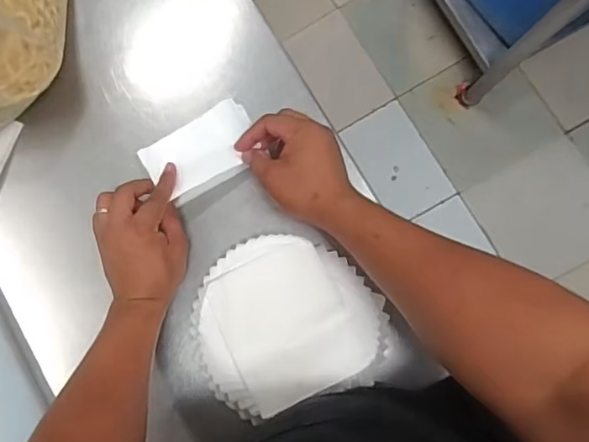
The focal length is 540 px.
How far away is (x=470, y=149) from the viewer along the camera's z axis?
148.4 cm

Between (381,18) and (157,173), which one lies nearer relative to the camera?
(157,173)

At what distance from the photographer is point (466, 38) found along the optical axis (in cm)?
140.7

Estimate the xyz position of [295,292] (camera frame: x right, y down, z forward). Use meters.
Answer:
(-0.003, 0.075, 0.562)

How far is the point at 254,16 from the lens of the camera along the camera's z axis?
648 millimetres

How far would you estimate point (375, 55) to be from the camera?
1.508 metres

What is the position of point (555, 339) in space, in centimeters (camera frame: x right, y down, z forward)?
(16.2, 7.6, 37.1)

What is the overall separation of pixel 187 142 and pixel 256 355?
24.8 cm

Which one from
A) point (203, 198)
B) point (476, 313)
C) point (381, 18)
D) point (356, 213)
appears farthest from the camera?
point (381, 18)

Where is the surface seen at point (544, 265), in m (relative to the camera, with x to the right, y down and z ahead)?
(0.614, 0.117, 1.472)

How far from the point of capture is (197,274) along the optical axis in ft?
2.016

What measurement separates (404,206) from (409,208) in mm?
14

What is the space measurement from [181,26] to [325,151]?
0.259 metres

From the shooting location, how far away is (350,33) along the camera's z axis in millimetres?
1491

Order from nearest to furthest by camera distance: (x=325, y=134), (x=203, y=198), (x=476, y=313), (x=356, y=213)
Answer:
(x=476, y=313) < (x=356, y=213) < (x=325, y=134) < (x=203, y=198)

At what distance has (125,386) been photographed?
44.4 cm

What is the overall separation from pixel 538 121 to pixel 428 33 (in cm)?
36.0

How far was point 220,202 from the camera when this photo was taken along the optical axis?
2.064ft

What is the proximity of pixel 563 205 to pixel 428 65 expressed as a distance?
490mm

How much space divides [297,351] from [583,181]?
3.913 ft

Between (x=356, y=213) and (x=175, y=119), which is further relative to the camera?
(x=175, y=119)

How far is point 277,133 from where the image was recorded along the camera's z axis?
1.866 ft

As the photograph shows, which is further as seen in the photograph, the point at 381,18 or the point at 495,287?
the point at 381,18
